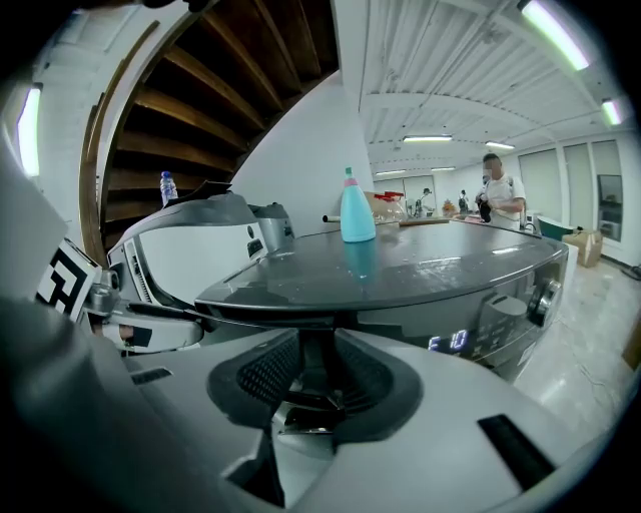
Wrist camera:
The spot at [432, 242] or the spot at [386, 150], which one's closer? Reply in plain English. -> Going with the spot at [432, 242].
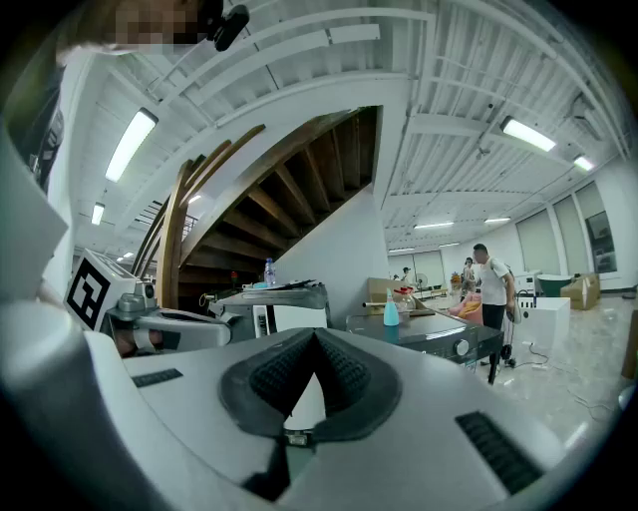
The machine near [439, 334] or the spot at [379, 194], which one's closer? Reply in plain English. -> Going with the machine near [439, 334].
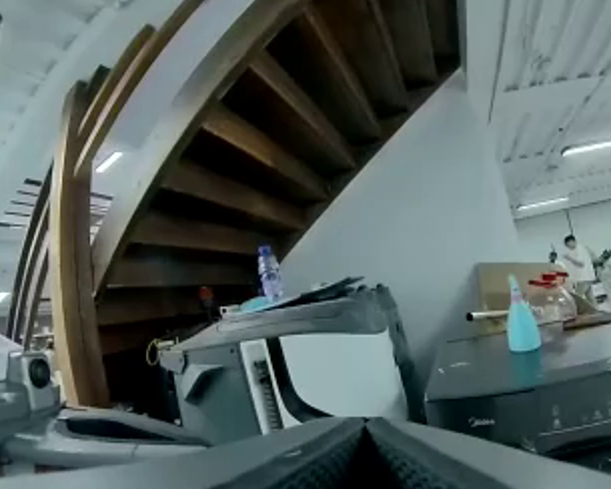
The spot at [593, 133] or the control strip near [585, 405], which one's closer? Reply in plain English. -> Going with the control strip near [585, 405].
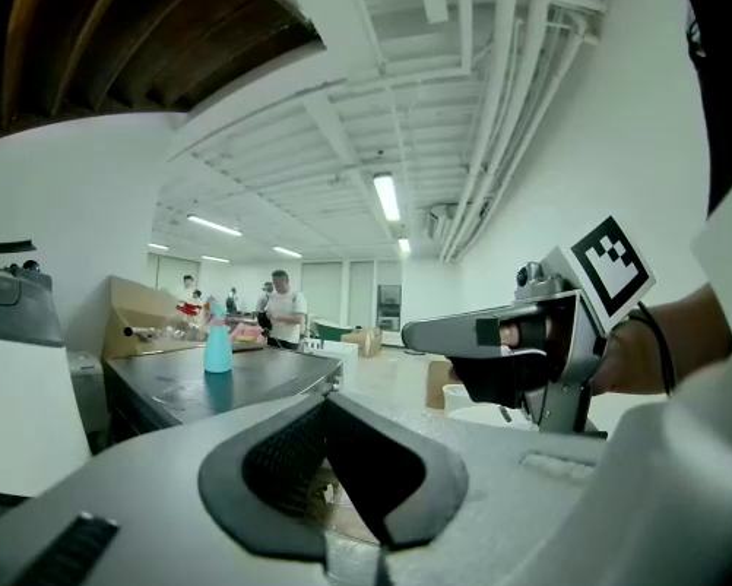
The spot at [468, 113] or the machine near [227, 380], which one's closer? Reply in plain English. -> Going with the machine near [227, 380].
